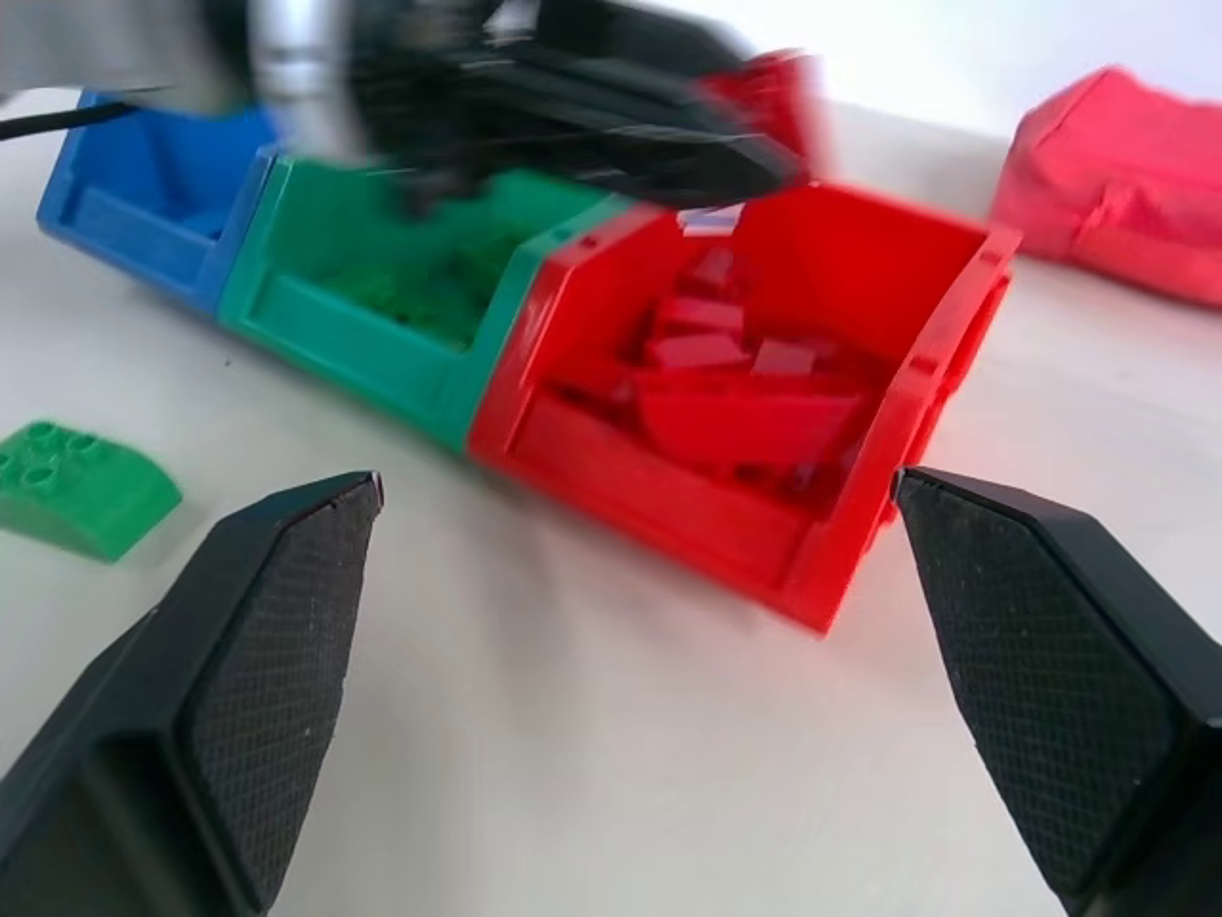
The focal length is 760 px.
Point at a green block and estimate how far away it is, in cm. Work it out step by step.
Pixel: (79, 491)
Edges: (67, 547), (101, 439)
Span in pixels = sqrt((101 - 67)**2 + (547 - 439)**2) = 113 px
True span ~ 3.5 cm
Distance = focal length * true span / span in pixels = 760 * 3.5 / 113 = 23.5 cm
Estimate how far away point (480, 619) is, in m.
0.22
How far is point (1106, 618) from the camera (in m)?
0.06
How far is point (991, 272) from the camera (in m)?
0.25
